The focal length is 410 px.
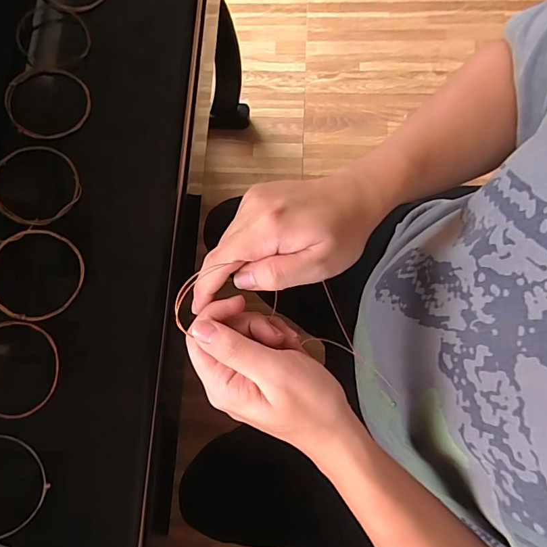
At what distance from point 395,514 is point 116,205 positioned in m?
0.490

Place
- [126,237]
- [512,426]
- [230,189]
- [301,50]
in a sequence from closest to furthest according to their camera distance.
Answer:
[512,426], [126,237], [230,189], [301,50]

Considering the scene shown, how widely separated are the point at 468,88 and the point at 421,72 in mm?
1069

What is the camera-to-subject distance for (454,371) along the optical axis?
296 millimetres

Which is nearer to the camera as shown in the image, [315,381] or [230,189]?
[315,381]

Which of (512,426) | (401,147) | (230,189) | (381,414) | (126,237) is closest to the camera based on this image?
(512,426)

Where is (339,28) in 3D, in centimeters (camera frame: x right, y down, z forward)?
(19.0, -74.1, 130.4)

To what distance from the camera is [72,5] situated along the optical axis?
379mm

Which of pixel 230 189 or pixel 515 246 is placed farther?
pixel 230 189

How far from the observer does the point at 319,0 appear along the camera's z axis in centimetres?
131.9

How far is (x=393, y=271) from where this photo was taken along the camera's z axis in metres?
0.422

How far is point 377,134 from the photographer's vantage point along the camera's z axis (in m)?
1.228

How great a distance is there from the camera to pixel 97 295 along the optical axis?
1.914 feet

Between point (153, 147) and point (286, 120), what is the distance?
2.548ft

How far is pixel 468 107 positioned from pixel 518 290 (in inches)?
6.46

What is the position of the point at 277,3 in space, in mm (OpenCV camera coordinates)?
(4, -827, 1301)

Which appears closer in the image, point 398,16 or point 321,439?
point 321,439

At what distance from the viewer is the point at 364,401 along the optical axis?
43.1cm

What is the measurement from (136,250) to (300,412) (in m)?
0.442

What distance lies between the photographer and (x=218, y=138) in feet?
3.963

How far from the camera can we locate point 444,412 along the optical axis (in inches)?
11.62

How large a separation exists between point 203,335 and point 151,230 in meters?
0.399

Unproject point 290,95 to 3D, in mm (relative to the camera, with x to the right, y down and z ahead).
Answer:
(42, -527, 1252)
